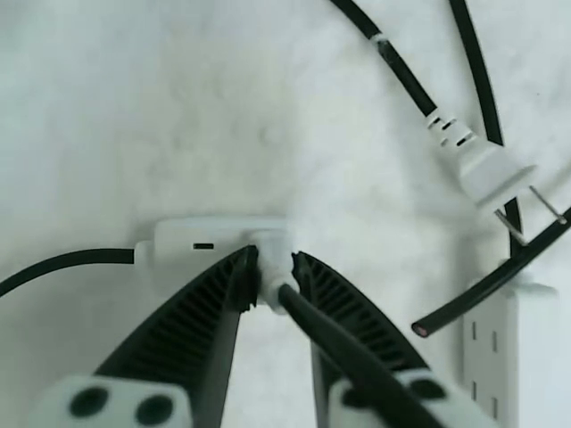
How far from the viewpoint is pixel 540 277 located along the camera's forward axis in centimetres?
15.4

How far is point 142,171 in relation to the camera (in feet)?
0.513

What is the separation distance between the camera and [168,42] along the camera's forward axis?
0.156m

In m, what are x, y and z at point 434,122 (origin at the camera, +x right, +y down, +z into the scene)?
(0.057, -0.032, 0.151)

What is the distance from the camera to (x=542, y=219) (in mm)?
153

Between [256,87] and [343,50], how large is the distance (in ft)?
0.118

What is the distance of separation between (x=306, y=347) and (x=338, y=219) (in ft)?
0.167

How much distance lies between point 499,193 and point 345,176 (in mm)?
52

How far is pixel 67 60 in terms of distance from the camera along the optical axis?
156mm

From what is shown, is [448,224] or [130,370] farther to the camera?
[448,224]

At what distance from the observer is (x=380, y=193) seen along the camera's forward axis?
0.154 meters

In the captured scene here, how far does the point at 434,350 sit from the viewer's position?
156mm

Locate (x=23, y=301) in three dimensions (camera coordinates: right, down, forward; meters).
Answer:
(-0.100, 0.036, 0.158)

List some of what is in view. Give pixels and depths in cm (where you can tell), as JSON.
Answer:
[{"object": "socket", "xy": [193, 243], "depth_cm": 14.8}, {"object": "plug", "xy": [270, 243]}]

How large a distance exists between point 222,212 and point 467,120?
0.098 m

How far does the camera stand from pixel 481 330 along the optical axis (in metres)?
0.144

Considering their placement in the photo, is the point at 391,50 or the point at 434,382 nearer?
the point at 434,382

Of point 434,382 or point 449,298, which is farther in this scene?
point 449,298
